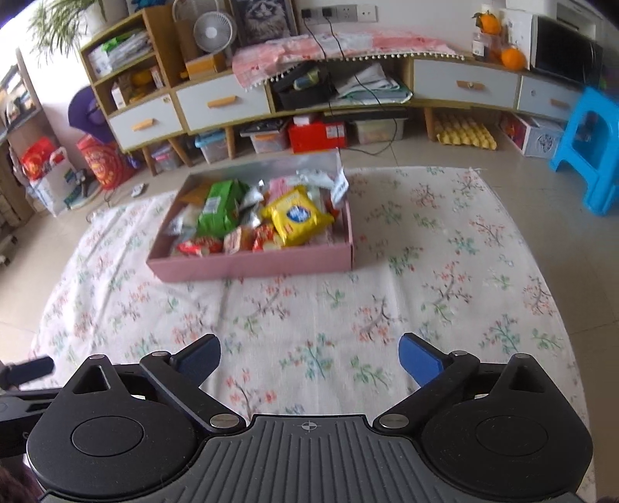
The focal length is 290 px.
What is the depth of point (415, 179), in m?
0.42
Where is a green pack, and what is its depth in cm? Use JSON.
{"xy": [218, 221], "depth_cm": 35.3}
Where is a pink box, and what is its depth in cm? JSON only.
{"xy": [317, 259], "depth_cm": 30.9}
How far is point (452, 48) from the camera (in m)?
0.76
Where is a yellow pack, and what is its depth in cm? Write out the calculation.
Pixel: (297, 219)
Edge pixels: (277, 230), (314, 204)
Span in the image = sqrt((314 - 277)^2 + (230 - 204)^2) = 45 px
Real span ≈ 5.2 cm
Depth = focal length * real span / span in the image = 290 * 5.2 / 45 = 33.5 cm
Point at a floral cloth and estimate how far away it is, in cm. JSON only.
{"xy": [256, 63], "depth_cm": 84.0}
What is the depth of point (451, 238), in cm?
33.5
